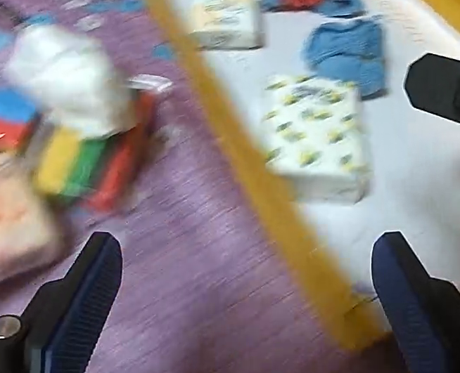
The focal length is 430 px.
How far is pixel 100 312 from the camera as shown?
10.0 centimetres

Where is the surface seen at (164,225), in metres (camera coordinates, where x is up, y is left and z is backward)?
(-0.020, 0.033, -0.214)

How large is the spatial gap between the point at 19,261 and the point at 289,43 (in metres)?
0.23

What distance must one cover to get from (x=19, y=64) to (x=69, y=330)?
191 millimetres

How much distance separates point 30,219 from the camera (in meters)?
0.18

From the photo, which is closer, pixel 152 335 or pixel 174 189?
pixel 152 335

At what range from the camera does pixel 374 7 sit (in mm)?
339

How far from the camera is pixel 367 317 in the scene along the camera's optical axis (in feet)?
0.52

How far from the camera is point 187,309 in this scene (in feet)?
0.62

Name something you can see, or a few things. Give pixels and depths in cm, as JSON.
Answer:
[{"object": "white crumpled bag", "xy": [66, 73], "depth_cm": 18.5}]

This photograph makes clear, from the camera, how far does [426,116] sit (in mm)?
266

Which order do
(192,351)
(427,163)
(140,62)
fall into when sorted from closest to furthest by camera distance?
(192,351) < (427,163) < (140,62)

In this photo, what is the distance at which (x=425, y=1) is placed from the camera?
33.4 cm

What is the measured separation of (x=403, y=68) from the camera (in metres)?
0.29

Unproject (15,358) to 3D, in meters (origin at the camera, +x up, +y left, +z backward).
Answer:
(-0.035, 0.041, -0.072)

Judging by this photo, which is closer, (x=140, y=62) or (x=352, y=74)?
(x=352, y=74)

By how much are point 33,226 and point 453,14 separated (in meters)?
0.35

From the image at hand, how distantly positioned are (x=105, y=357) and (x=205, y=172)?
0.365 ft
